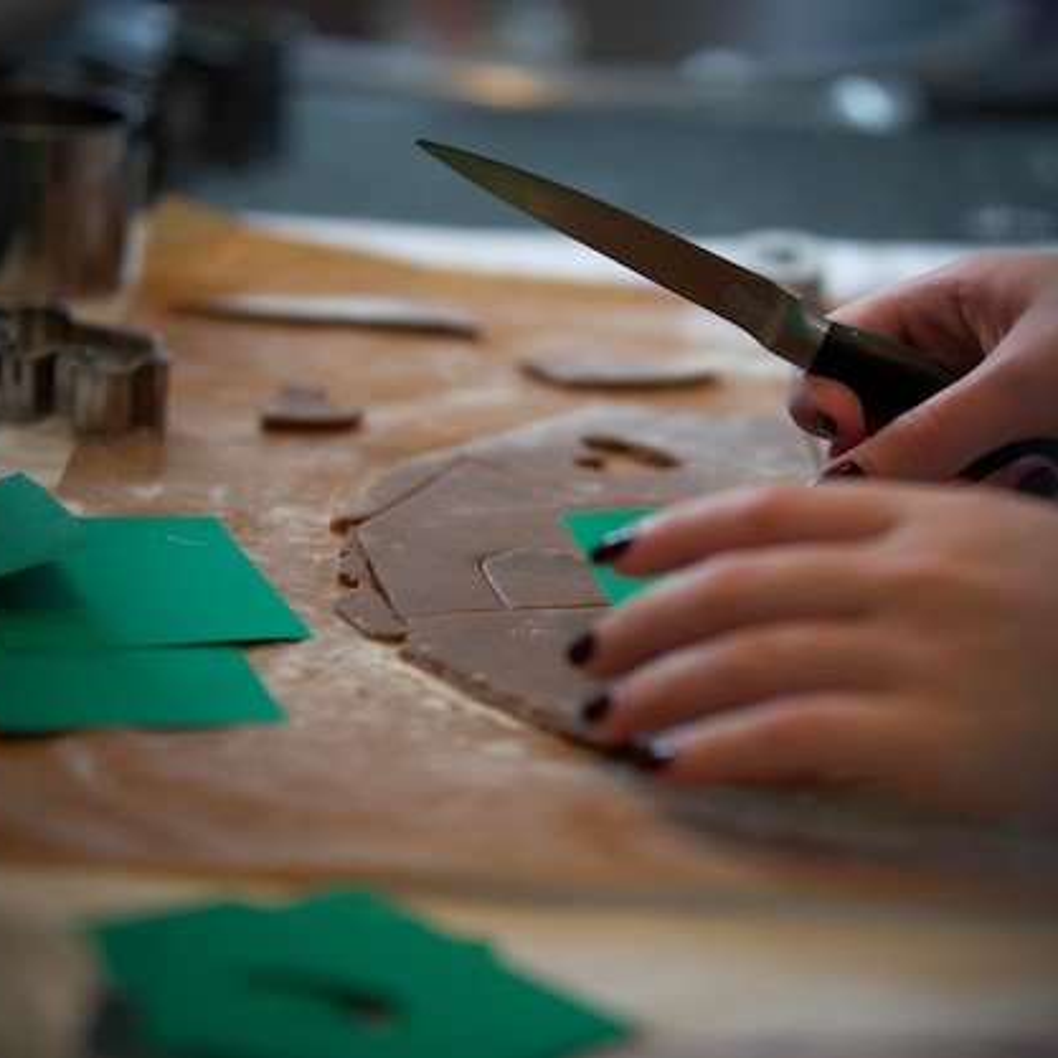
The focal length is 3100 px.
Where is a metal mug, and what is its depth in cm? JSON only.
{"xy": [31, 186], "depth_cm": 99.2}
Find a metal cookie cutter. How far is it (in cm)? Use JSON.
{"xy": [69, 369], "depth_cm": 89.6}
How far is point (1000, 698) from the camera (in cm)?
70.0
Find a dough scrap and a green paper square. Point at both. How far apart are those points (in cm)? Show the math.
Dough scrap: pixel (617, 374), depth ≈ 98.4 cm
Green paper square: pixel (140, 592), depth ≈ 79.5 cm
Difference in the image plane ≈ 14.2 cm
Depth difference = 98.4 - 79.5 = 18.9 cm
Straight-line distance = √(difference in the image plane² + depth difference²) = √(14.2² + 18.9²) = 23.6 cm
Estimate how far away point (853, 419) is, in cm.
83.8
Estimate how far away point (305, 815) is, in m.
0.713
